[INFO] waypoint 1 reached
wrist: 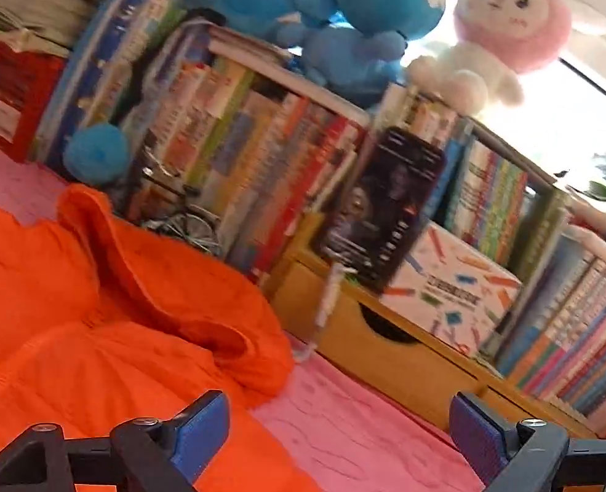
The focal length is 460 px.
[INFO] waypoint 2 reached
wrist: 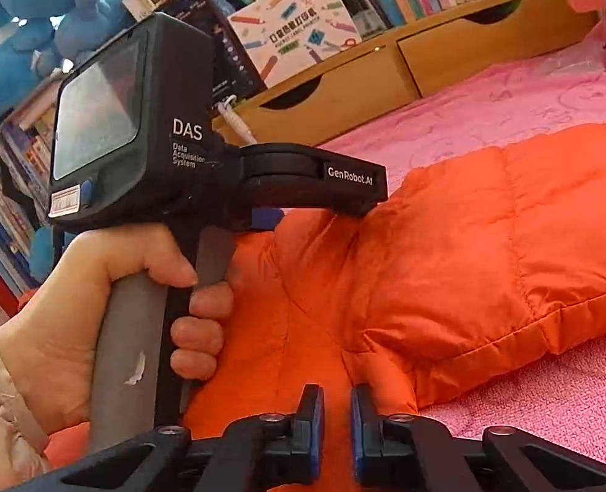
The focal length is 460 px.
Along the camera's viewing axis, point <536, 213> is seven inches out.
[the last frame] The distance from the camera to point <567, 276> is five inches.
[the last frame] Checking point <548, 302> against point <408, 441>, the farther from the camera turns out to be point <548, 302>.
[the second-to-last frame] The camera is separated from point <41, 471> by three inches.
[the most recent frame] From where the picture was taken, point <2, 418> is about five inches away.
